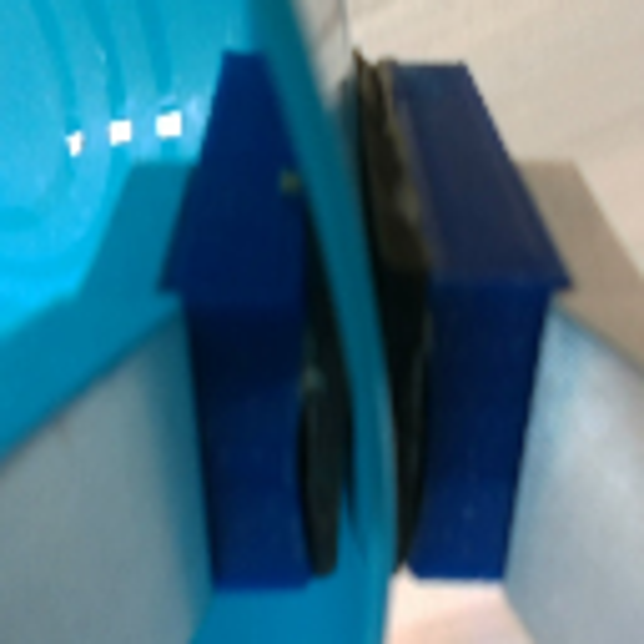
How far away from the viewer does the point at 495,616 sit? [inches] 14.2 inches
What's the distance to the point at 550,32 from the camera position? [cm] 21.6 centimetres
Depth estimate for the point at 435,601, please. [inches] 13.9 inches
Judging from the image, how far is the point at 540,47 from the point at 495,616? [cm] 24.6 centimetres
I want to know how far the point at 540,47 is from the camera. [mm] 218 millimetres
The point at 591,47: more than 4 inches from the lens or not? Yes
